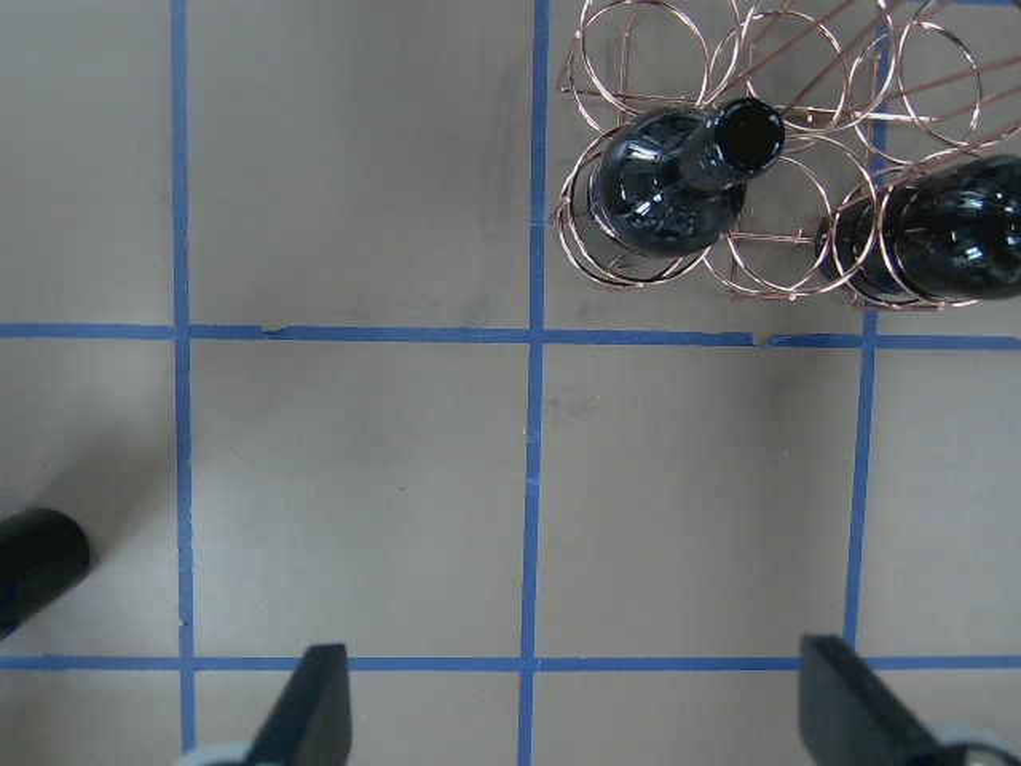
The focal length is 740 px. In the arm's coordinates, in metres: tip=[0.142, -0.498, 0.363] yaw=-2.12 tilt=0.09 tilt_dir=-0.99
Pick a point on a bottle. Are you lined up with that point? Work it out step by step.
Bottle: at (667, 182)
Spot straight below the gripper: (513, 449)
Gap right in the image ~ 0.066 m
Gap up in the image ~ 0.140 m
Image right, in the arm's axes = (cos(yaw), sin(yaw)) = (cos(-2.12), sin(-2.12)) = (-0.522, -0.853)
Image up, in the arm's axes = (-sin(yaw), cos(yaw)) = (0.853, -0.522)
Move = gap right * image right + gap up * image up = 0.066 * (-0.522, -0.853) + 0.140 * (0.853, -0.522) = (0.085, -0.129) m
New position = tip + move = (0.142, -0.498) + (0.085, -0.129) = (0.227, -0.627) m
Distance to move = sqrt(0.085**2 + (-0.129)**2) = 0.154 m
Lined up (within 0.02 m)? 0.154 >= 0.02, so no
